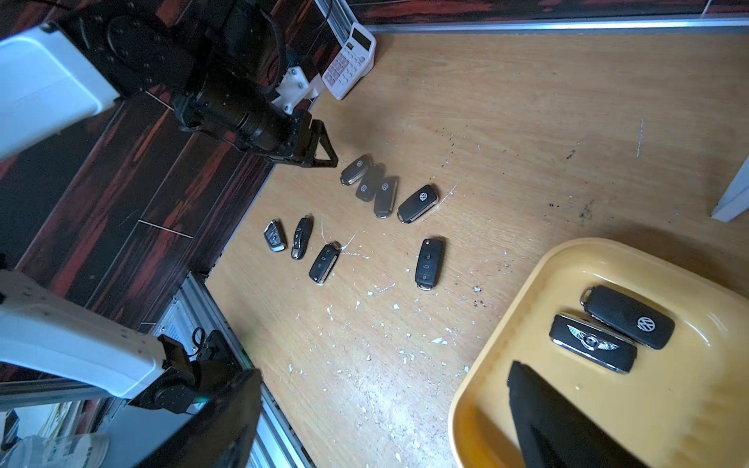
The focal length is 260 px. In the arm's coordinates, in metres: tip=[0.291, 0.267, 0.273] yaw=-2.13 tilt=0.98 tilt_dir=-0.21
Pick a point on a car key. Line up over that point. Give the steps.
Car key: pixel (612, 307)
Where the gripper would land: (473, 369)
Error right in the image ≈ 0.133 m
Error up in the image ≈ 0.054 m
Image right, in the arm's axes = (cos(yaw), sin(yaw)) = (cos(-2.13), sin(-2.13)) = (-0.531, -0.848)
Image up, in the arm's axes = (-sin(yaw), cos(yaw)) = (0.848, -0.531)
Move = error right × image right + error up × image up = 0.133 × (-0.531, -0.848) + 0.054 × (0.848, -0.531) = (-0.025, -0.141) m
New position = tip + move = (0.291, 0.267) + (-0.025, -0.141) = (0.266, 0.126) m
Length of the move = √((-0.025)² + (-0.141)²) = 0.143 m
Lined up already (within 0.02 m)? 0.143 ≥ 0.02, so no
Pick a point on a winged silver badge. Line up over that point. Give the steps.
Winged silver badge: pixel (591, 342)
Where the gripper would land: (473, 369)
Error right in the image ≈ 0.108 m
Error up in the image ≈ 0.024 m
Image right, in the arm's axes = (cos(yaw), sin(yaw)) = (cos(-2.13), sin(-2.13)) = (-0.531, -0.848)
Image up, in the arm's axes = (-sin(yaw), cos(yaw)) = (0.848, -0.531)
Move = error right × image right + error up × image up = 0.108 × (-0.531, -0.848) + 0.024 × (0.848, -0.531) = (-0.037, -0.104) m
New position = tip + move = (0.291, 0.267) + (-0.037, -0.104) = (0.254, 0.163) m
Length of the move = √((-0.037)² + (-0.104)²) = 0.110 m
Lined up already (within 0.02 m)? 0.110 ≥ 0.02, so no
